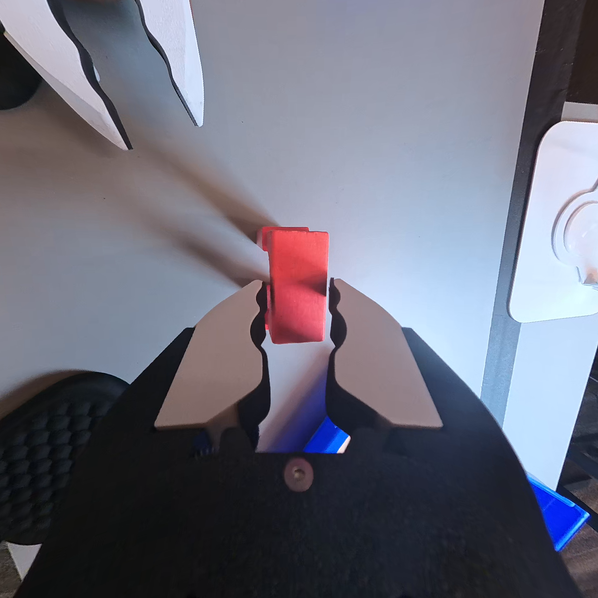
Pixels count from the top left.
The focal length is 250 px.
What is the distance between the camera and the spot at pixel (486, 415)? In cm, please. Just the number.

6.4

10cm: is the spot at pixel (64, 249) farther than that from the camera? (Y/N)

Y.

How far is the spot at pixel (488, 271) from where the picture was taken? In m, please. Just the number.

0.298

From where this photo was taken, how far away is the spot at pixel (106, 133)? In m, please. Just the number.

0.142

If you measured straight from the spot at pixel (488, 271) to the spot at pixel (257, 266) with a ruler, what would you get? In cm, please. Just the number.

27.1

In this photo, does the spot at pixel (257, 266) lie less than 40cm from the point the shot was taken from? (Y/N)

Y.

